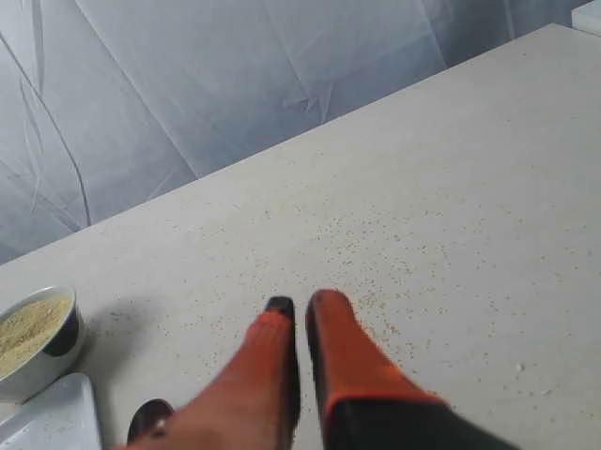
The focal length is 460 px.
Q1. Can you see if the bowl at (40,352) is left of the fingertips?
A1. Yep.

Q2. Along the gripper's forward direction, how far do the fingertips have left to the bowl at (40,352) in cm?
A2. 24.1 centimeters in the pointing direction.

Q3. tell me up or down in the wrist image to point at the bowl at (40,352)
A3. Down in the wrist-cam view.

